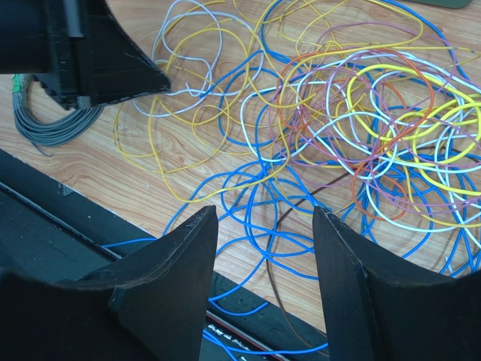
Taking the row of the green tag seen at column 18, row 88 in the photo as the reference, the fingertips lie below it.
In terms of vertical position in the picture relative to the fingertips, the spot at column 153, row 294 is further down.
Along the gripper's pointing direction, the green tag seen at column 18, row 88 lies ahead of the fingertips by 21.8 centimetres.
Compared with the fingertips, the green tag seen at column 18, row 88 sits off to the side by 27.1 centimetres to the left.
